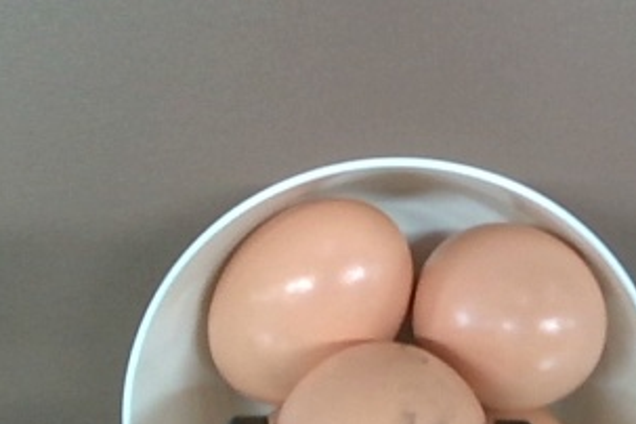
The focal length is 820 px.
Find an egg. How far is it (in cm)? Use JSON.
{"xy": [318, 282], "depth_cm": 17.5}
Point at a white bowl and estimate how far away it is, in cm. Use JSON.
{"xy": [183, 406], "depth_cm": 19.1}
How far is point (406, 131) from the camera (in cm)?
21.3
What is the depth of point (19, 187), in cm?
21.2
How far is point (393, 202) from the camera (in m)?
0.203
